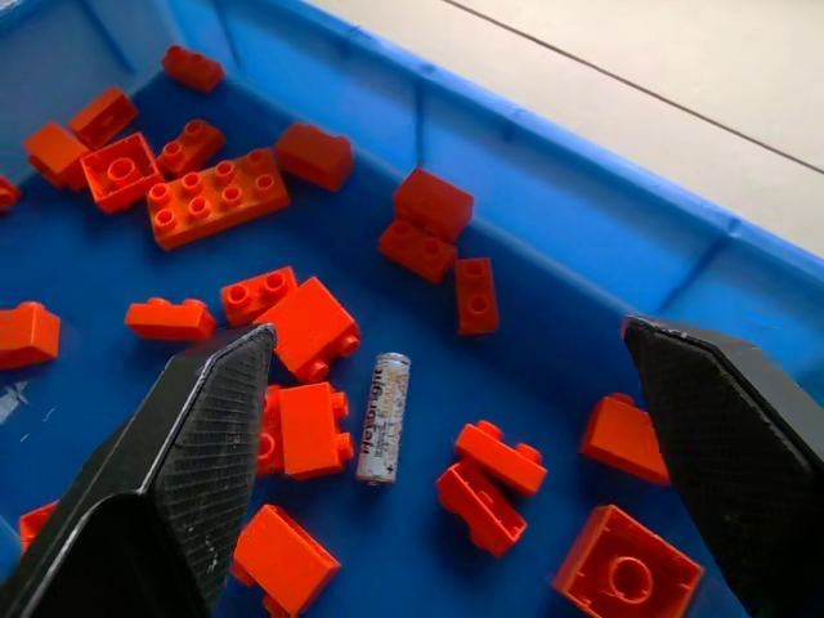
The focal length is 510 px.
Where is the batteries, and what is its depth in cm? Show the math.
Pixel: (384, 417)
Edges: (374, 482), (396, 353)
Span in pixels = sqrt((396 - 374)**2 + (482 - 353)**2) = 131 px
Real span ~ 4.5 cm
Distance from the camera = focal length * real span / span in pixels = 510 * 4.5 / 131 = 17.5 cm
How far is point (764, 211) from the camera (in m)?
0.215
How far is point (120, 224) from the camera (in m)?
0.231
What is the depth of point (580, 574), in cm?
14.7
